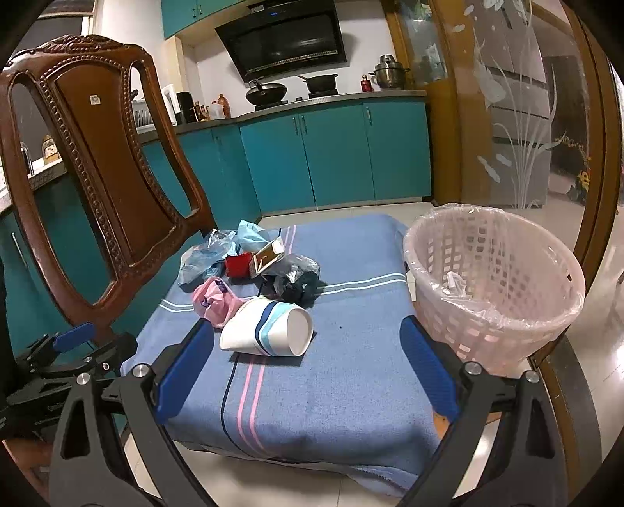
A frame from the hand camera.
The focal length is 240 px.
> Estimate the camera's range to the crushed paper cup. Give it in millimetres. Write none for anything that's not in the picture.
227
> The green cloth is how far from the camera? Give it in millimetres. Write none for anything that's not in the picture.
none
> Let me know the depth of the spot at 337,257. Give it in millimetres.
391
